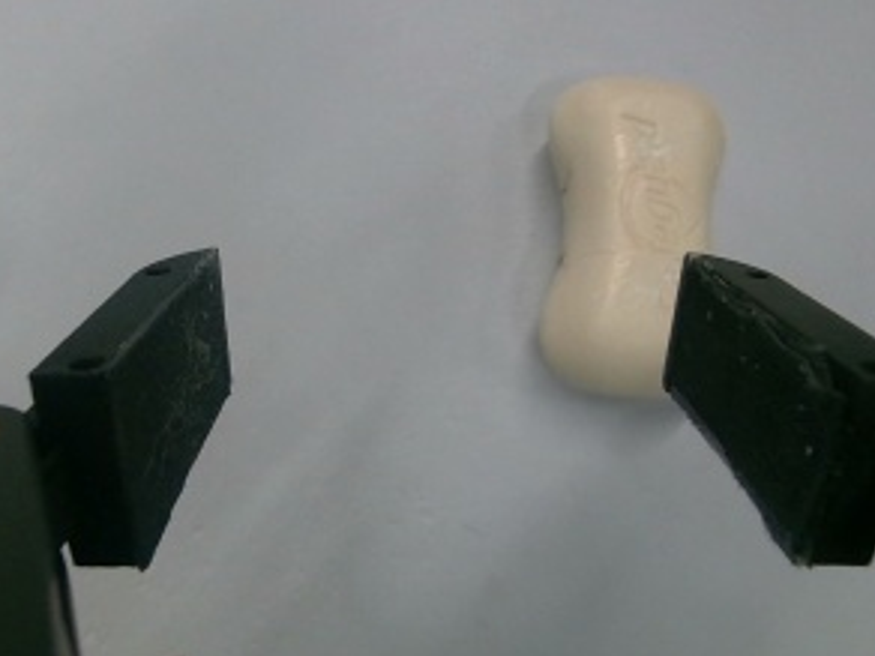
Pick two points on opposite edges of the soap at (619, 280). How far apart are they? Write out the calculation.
Real span: about 8.8 cm
Edge pixels: (605, 394), (644, 79)
Span in the image = sqrt((644 - 605)^2 + (394 - 79)^2) = 317 px
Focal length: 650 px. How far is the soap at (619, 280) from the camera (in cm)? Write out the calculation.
Distance = focal length * real span / span in the image = 650 * 8.8 / 317 = 18.0 cm
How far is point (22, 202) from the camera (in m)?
0.20
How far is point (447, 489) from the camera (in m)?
0.18
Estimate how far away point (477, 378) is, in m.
0.19
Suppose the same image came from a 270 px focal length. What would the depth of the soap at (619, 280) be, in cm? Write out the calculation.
Distance = focal length * real span / span in the image = 270 * 8.8 / 317 = 7.5 cm
